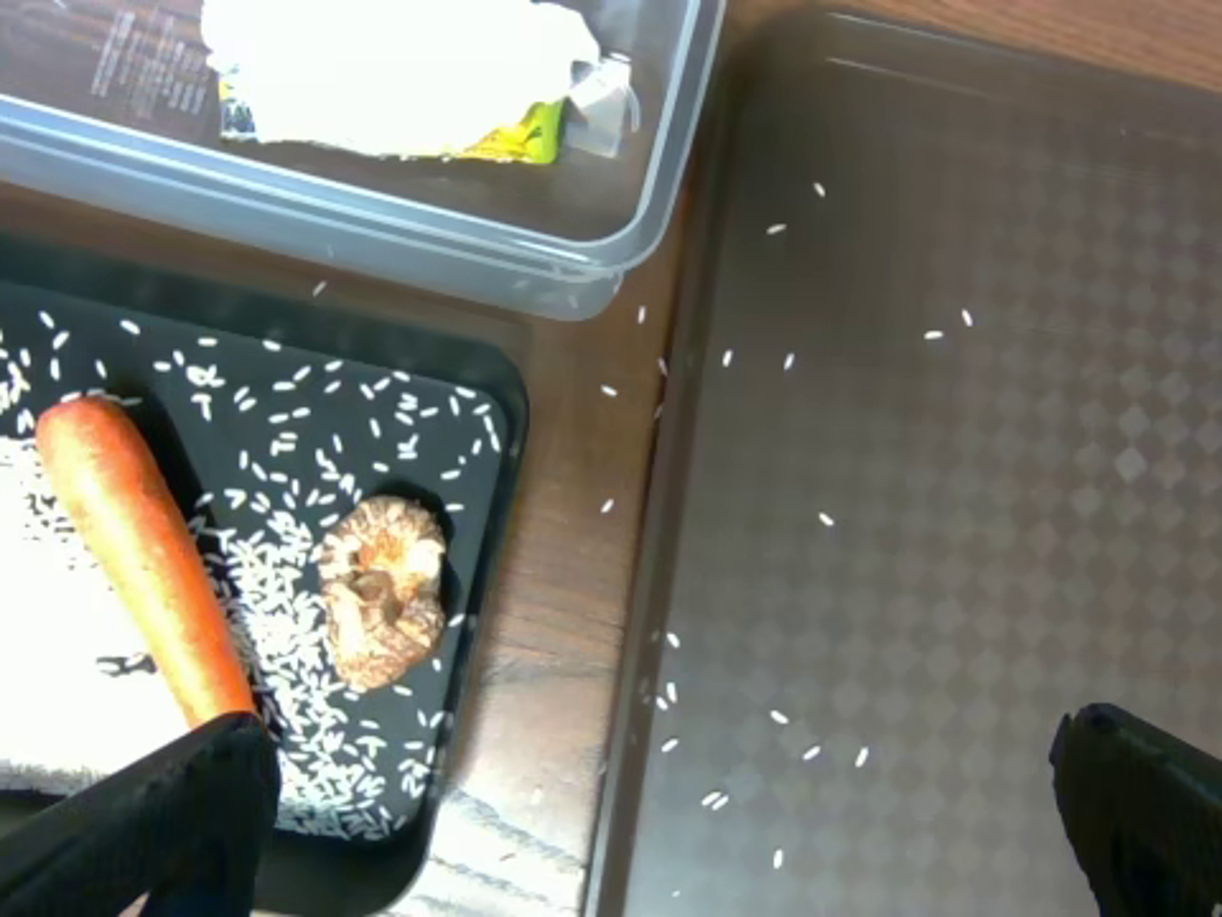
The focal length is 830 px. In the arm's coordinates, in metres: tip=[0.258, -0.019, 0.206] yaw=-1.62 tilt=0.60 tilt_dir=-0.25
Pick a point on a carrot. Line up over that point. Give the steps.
Carrot: at (110, 487)
Where the gripper would land: (587, 622)
Gap right in the image ≈ -0.155 m
Gap up in the image ≈ 0.043 m
Image right, in the arm's axes = (cos(yaw), sin(yaw)) = (cos(-1.62), sin(-1.62)) = (-0.049, -0.999)
Image up, in the arm's axes = (-sin(yaw), cos(yaw)) = (0.999, -0.049)
Move = gap right × image right + gap up × image up = -0.155 × (-0.049, -0.999) + 0.043 × (0.999, -0.049) = (0.051, 0.153) m
New position = tip + move = (0.258, -0.019) + (0.051, 0.153) = (0.309, 0.134) m
Distance to move = √(0.051² + 0.153²) = 0.161 m
Lined up before the move (within 0.02 m)? 0.161 ≥ 0.02, so no
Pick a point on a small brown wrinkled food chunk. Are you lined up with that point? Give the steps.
Small brown wrinkled food chunk: at (383, 546)
Where the gripper would land: (587, 622)
Gap right in the image ≈ -0.070 m
Gap up in the image ≈ 0.027 m
Image right, in the arm's axes = (cos(yaw), sin(yaw)) = (cos(-1.62), sin(-1.62)) = (-0.049, -0.999)
Image up, in the arm's axes = (-sin(yaw), cos(yaw)) = (0.999, -0.049)
Move = gap right × image right + gap up × image up = -0.070 × (-0.049, -0.999) + 0.027 × (0.999, -0.049) = (0.030, 0.069) m
New position = tip + move = (0.258, -0.019) + (0.030, 0.069) = (0.288, 0.050) m
Distance to move = √(0.030² + 0.069²) = 0.075 m
Lined up (within 0.02 m)? 0.075 ≥ 0.02, so no
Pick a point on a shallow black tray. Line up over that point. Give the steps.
Shallow black tray: at (1095, 469)
Where the gripper would land: (587, 622)
Gap right in the image ≈ 0.203 m
Gap up in the image ≈ 0.060 m
Image right, in the arm's axes = (cos(yaw), sin(yaw)) = (cos(-1.62), sin(-1.62)) = (-0.049, -0.999)
Image up, in the arm's axes = (-sin(yaw), cos(yaw)) = (0.999, -0.049)
Move = gap right × image right + gap up × image up = 0.203 × (-0.049, -0.999) + 0.060 × (0.999, -0.049) = (0.050, -0.206) m
New position = tip + move = (0.258, -0.019) + (0.050, -0.206) = (0.308, -0.225) m
Distance to move = √(0.050² + (-0.206)²) = 0.212 m
Lined up before the move (within 0.02 m)? 0.212 ≥ 0.02, so no
